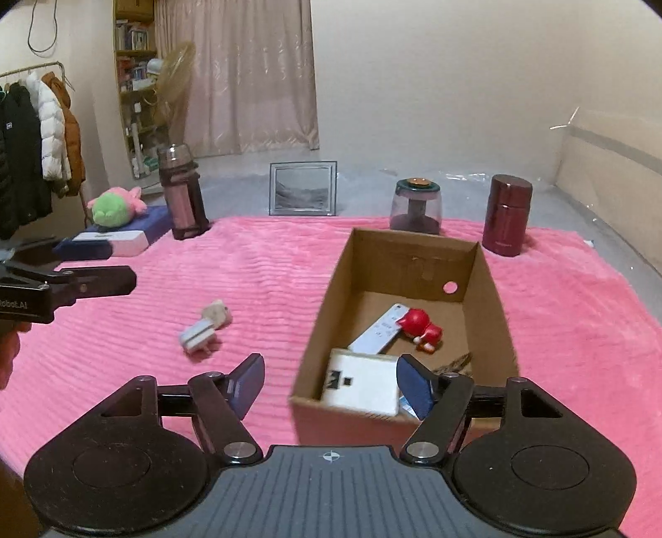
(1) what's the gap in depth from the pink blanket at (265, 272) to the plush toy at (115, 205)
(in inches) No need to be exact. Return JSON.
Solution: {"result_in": 7}
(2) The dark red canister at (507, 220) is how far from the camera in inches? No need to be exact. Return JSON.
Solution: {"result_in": 26}
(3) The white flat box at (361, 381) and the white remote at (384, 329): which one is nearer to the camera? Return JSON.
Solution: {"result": "white flat box"}
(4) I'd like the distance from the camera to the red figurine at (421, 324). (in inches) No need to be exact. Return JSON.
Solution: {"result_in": 18}
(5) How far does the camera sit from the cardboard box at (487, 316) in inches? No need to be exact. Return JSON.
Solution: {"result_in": 15}
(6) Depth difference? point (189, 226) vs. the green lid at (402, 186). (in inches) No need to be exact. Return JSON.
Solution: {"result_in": 8}
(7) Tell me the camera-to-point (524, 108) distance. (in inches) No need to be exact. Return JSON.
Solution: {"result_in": 45}
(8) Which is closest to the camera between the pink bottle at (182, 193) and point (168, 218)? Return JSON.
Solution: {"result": "pink bottle at (182, 193)"}
